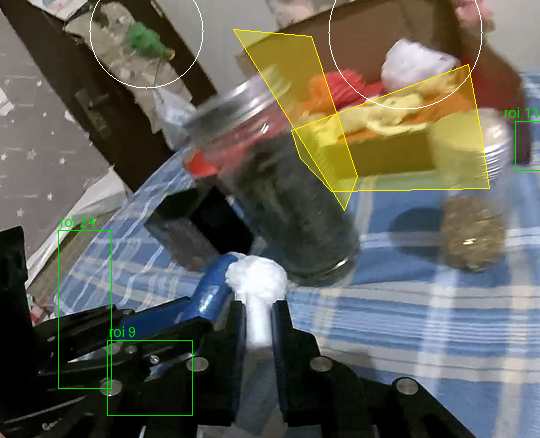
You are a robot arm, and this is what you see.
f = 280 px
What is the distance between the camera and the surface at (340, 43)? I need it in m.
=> ~0.371 m
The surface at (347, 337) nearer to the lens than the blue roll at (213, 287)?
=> yes
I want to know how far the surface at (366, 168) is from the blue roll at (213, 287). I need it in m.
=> ~0.156 m
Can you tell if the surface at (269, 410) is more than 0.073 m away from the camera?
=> yes
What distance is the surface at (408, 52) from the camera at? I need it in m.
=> ~0.266 m
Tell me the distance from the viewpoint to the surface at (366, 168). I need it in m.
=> ~0.225 m
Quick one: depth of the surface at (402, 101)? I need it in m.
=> ~0.267 m
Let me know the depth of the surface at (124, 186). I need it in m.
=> ~1.025 m
